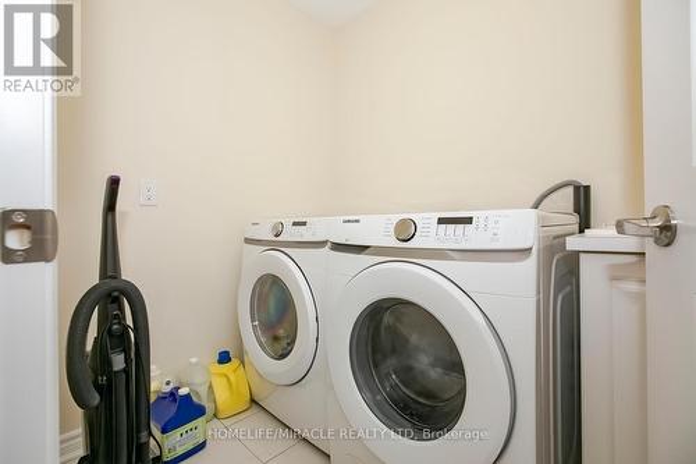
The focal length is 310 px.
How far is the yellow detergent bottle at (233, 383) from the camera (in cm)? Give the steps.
Endpoints: (224, 348), (233, 416)
Real size ≈ 30.0 cm
Size in pixels = √((233 - 224)² + (416 - 348)²) = 69 px
Depth = focal length × real size / size in pixels = 310 × 30.0 / 69 = 134.8 cm
